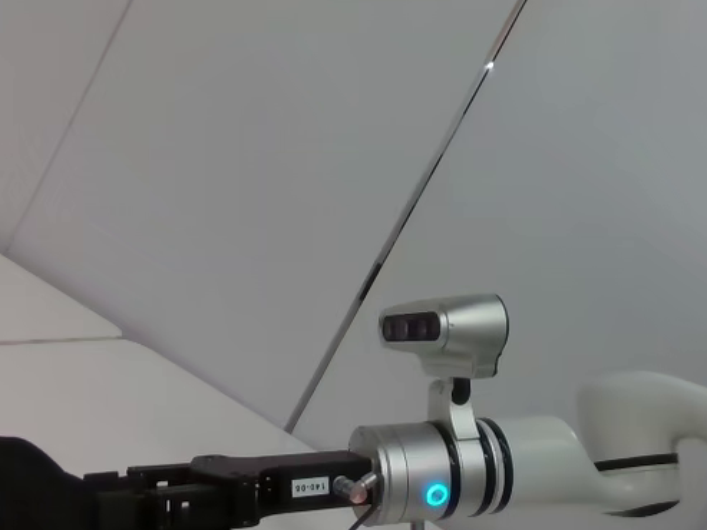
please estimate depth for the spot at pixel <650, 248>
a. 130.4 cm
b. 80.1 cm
b

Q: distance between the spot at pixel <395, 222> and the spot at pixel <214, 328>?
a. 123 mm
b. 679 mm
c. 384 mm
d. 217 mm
d

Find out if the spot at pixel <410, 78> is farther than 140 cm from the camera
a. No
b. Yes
a

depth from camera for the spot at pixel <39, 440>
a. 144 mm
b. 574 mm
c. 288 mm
b

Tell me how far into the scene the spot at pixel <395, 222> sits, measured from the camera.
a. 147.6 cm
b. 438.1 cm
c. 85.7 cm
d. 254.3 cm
c

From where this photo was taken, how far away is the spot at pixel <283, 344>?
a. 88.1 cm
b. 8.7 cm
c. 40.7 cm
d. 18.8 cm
a

